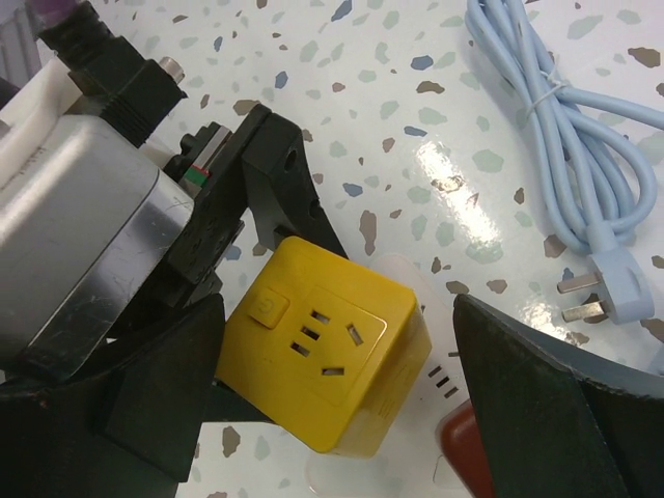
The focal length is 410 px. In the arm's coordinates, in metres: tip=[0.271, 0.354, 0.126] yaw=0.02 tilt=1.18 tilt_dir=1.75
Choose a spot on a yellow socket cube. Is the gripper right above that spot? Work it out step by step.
Yellow socket cube: pixel (327, 348)
Spot straight below the gripper: (403, 331)
Gap right in the image ≈ 0.002 m
Gap up in the image ≈ -0.016 m
Image right, in the arm's axes = (cos(yaw), sin(yaw)) = (cos(0.02), sin(0.02)) = (1.000, 0.020)
Image up, in the arm's axes = (-sin(yaw), cos(yaw)) = (-0.020, 1.000)
Move = gap right * image right + gap up * image up = 0.002 * (1.000, 0.020) + (-0.016) * (-0.020, 1.000) = (0.002, -0.016) m
Target = tip + move = (0.271, 0.354) + (0.002, -0.016) = (0.273, 0.338) m
Length of the move = sqrt(0.002^2 + (-0.016)^2) = 0.016 m
Lined up (within 0.02 m)? 0.016 < 0.02, so yes
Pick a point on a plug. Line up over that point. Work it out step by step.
Plug: pixel (614, 296)
Spot straight below the gripper: (403, 331)
Gap right in the image ≈ 0.106 m
Gap up in the image ≈ 0.009 m
Image right, in the arm's axes = (cos(yaw), sin(yaw)) = (cos(0.02), sin(0.02)) = (1.000, 0.020)
Image up, in the arm's axes = (-sin(yaw), cos(yaw)) = (-0.020, 1.000)
Move = gap right * image right + gap up * image up = 0.106 * (1.000, 0.020) + 0.009 * (-0.020, 1.000) = (0.106, 0.011) m
Target = tip + move = (0.271, 0.354) + (0.106, 0.011) = (0.377, 0.365) m
Length of the move = sqrt(0.106^2 + 0.011^2) = 0.107 m
Lined up before moving (within 0.02 m)? 0.107 >= 0.02, so no
